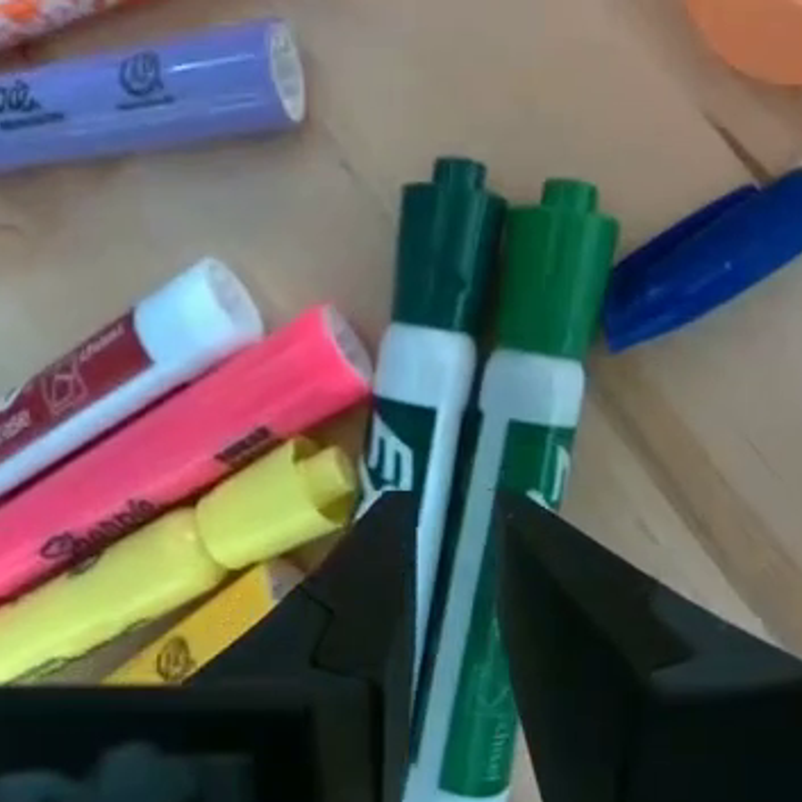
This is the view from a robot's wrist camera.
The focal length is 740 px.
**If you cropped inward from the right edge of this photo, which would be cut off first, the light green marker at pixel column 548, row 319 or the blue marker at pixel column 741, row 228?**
the blue marker

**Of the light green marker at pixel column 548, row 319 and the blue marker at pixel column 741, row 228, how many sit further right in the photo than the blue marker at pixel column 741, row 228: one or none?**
none

